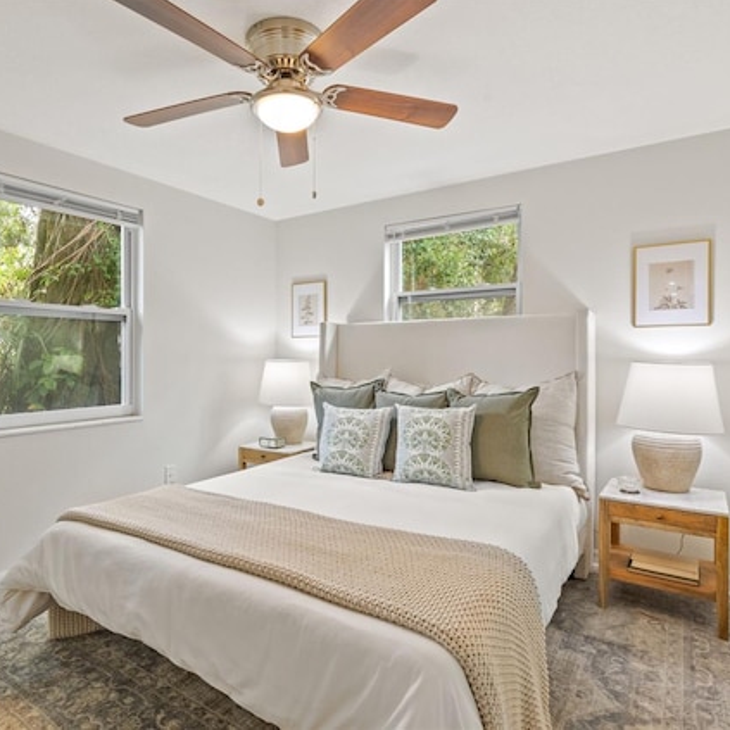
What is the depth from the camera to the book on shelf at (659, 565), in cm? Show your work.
Opposite edges: (629, 557), (700, 574)
Physical size across the view ~ 36.4 cm
Size in pixels = sqrt((700 - 629)**2 + (574 - 557)**2) = 73 px
Focal length ~ 510 px
Depth = focal length * physical size / size in pixels = 510 * 36.4 / 73 = 254.3 cm
